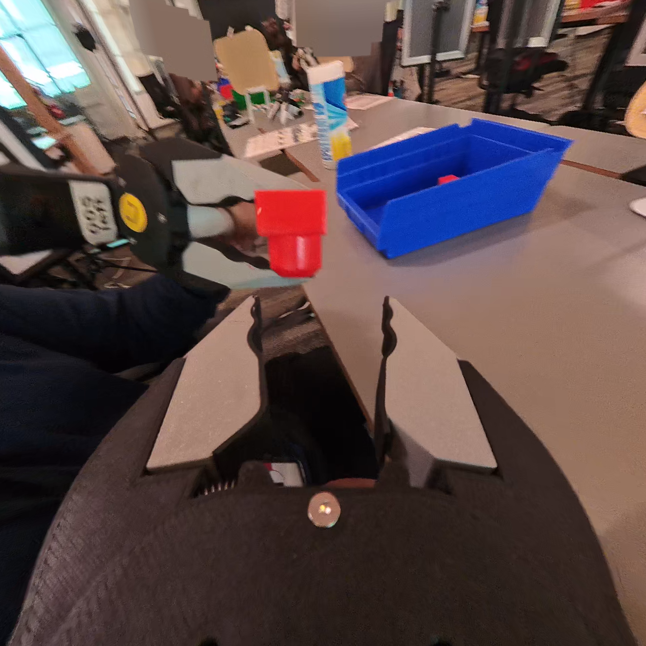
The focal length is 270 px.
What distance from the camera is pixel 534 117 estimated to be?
2.515 meters

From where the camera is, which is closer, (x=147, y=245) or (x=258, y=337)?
(x=258, y=337)

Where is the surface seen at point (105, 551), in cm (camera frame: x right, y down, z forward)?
(-3.8, 4.0, 4.7)

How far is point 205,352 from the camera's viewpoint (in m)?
0.093

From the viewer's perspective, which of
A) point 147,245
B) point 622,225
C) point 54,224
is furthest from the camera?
point 622,225

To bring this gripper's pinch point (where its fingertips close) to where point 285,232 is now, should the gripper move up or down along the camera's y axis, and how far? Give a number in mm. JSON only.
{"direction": "up", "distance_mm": 26}

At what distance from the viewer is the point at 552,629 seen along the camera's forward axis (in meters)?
0.038

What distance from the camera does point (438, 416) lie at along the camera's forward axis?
2.82 inches

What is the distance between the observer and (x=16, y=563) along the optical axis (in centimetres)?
18.4

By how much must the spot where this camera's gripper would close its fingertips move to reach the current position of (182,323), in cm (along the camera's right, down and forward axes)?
(-20.0, 1.5, 23.4)

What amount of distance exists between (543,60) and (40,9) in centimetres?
679.1

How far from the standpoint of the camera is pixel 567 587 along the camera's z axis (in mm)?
44

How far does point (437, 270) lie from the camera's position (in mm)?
404

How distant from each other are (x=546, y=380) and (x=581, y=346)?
0.205ft

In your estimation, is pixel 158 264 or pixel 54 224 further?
pixel 158 264

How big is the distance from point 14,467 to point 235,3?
6917 millimetres

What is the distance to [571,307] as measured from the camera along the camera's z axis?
12.51 inches

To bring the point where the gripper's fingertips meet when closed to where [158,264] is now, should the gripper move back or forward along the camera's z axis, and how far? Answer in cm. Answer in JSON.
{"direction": "forward", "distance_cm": 5.6}

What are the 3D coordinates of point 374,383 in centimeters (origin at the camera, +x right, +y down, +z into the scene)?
(5.7, 6.7, 30.0)

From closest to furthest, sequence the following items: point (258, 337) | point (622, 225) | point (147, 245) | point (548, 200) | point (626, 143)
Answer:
point (258, 337) → point (147, 245) → point (622, 225) → point (548, 200) → point (626, 143)

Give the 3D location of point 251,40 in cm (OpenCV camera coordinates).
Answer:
(-34.2, -135.1, 129.6)

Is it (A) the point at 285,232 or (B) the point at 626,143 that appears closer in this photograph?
(A) the point at 285,232

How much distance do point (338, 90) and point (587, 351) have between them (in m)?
0.728

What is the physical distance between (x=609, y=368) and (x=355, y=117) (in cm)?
124.1

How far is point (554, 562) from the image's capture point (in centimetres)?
4.7

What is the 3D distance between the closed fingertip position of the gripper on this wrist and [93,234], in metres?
0.169

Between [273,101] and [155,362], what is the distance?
1716 mm
